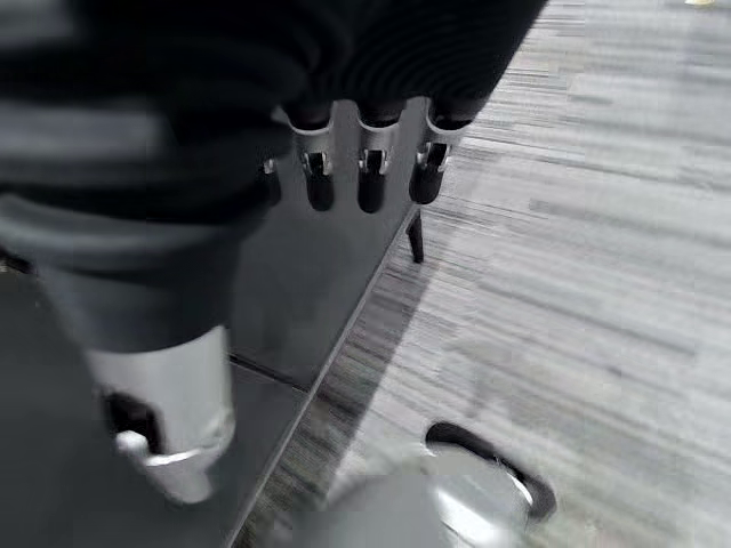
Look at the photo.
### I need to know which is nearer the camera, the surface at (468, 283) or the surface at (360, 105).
surface at (360, 105)

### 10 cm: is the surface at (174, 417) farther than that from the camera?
No

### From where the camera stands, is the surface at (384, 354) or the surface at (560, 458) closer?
surface at (560, 458)

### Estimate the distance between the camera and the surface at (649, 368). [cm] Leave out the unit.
55.5

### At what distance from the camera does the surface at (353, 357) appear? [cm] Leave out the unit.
68.3

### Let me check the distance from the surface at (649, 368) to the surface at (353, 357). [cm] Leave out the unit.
47.1

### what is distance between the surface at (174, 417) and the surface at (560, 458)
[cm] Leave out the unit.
61.3

